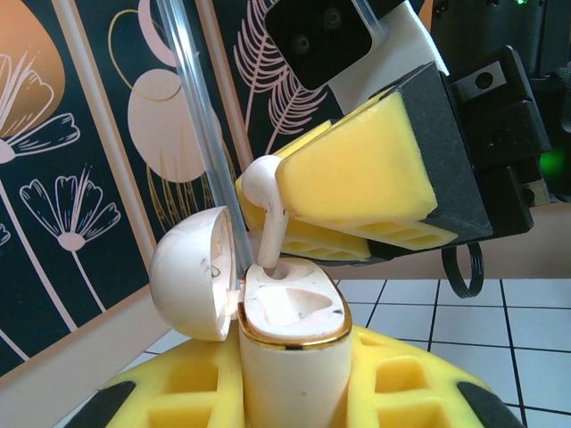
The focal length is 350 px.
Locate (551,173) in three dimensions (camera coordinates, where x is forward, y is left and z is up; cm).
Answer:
(20.4, -15.6, 2.5)

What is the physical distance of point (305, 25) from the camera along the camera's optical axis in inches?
6.03

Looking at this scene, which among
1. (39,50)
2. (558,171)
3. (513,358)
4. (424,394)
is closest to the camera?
(424,394)

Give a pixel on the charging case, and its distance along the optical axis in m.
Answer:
[290,357], 0.058 m

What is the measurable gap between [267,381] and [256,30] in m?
0.81

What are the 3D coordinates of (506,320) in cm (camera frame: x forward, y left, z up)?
(50.9, -32.4, -15.2)

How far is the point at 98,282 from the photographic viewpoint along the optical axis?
0.60 m

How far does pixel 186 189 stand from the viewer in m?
0.81

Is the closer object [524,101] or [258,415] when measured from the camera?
[258,415]

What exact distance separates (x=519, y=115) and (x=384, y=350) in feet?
0.33

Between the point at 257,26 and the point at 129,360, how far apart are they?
715 mm

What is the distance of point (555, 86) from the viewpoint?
198mm

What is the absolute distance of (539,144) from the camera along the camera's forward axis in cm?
11.8

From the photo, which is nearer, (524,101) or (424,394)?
(424,394)

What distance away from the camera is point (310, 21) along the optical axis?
0.496ft

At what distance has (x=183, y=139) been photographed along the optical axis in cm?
81.4

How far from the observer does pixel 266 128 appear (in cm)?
81.0

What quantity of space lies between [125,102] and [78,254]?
307mm
